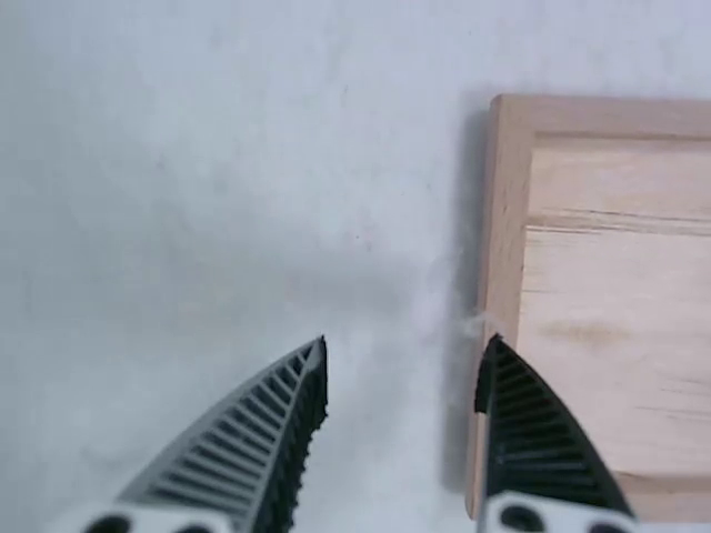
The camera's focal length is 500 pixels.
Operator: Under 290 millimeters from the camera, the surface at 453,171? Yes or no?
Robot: yes
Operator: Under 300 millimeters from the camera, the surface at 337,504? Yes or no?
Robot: yes
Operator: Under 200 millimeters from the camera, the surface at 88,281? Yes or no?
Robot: yes
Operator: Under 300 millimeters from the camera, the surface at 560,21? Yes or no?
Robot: yes
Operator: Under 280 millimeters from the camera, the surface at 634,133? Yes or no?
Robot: yes
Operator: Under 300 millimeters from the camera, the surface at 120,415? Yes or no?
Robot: yes
